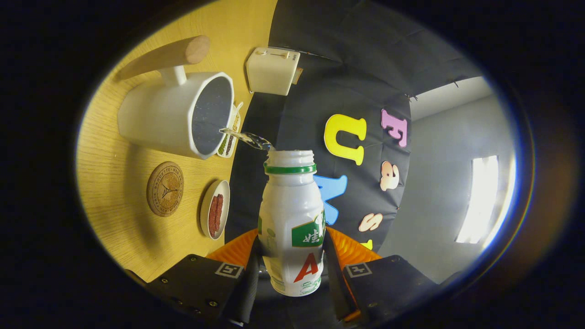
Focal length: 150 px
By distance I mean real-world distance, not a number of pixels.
From the point at (358,264), how far is the point at (363,219)? 94.0cm.
How far off is the point at (358,264) from whoever took this picture? 6.7cm.
Measure the straight-line distance from the point at (313,121) to the point at (258,193). 52.1cm.
Give the 3D distance separating the point at (284,163) and the point at (283,78). 49.1cm.
What margin of depth does the point at (313,121) have over the point at (284,163)? 66.0cm.
Nearer to camera: the point at (258,193), or the point at (283,78)? The point at (283,78).
Give the depth of the point at (363,219) relative to the camera. 86.1cm.
